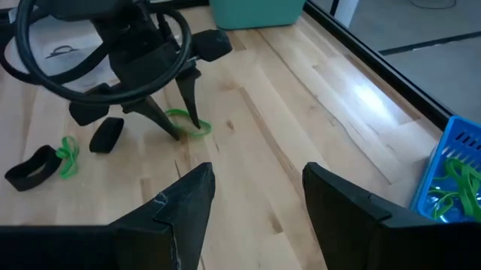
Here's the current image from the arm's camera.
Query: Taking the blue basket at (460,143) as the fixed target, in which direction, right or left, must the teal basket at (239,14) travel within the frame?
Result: right
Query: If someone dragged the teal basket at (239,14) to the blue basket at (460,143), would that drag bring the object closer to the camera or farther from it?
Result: closer
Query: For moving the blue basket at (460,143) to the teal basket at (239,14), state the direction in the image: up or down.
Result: up
